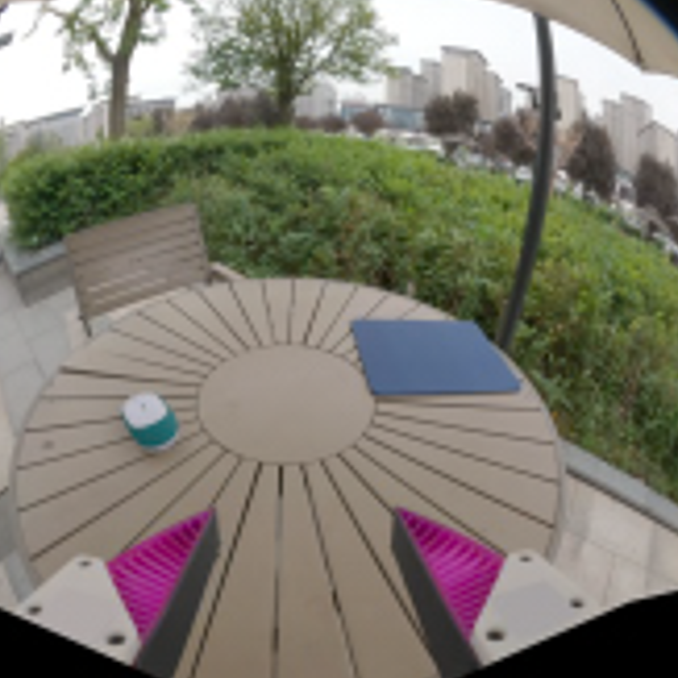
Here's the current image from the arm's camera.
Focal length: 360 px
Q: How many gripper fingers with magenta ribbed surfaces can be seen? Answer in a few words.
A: Two fingers.
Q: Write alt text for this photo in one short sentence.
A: A round outdoor table beside a green hedge holds a flat blue item and a small white and teal object.
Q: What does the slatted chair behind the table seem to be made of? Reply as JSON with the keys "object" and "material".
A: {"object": "chair", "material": "wood or wood-like slats"}
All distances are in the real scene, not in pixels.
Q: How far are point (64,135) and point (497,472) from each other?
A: 545.9cm.
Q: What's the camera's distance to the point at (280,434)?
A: 41.1cm.
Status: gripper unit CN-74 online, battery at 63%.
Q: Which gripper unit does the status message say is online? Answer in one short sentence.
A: The gripper unit online is CN-74.
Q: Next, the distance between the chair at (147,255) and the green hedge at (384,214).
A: 135.6cm.
